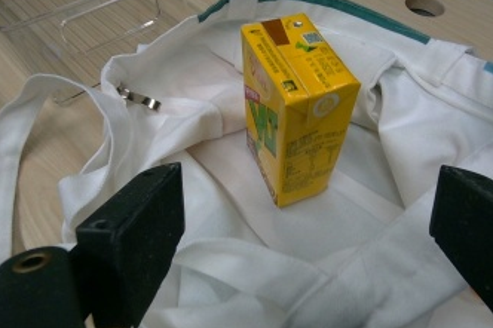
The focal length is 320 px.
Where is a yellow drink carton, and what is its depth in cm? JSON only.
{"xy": [296, 104], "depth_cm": 14.9}
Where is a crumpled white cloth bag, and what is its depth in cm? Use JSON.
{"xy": [244, 201], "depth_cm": 23.7}
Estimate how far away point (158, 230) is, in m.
0.079
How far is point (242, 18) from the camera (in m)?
0.277
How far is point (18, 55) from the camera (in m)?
0.323
